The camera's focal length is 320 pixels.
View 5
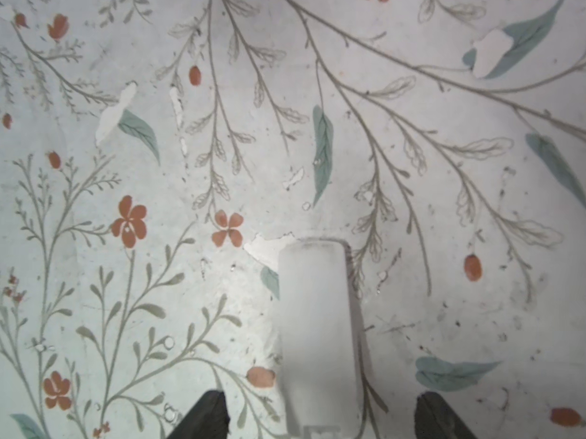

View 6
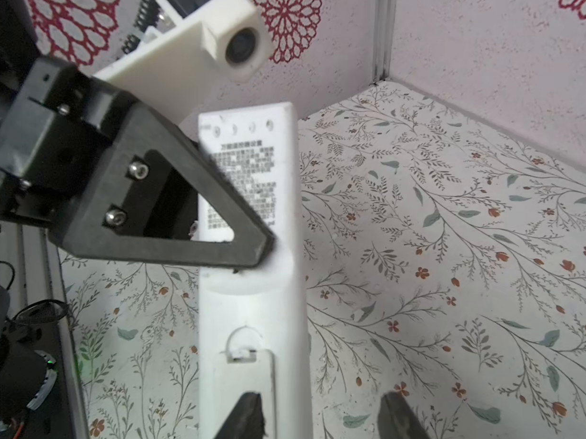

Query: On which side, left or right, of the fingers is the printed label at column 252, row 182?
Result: Left
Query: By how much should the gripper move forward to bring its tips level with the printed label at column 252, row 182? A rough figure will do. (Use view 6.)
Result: Around 8 centimetres
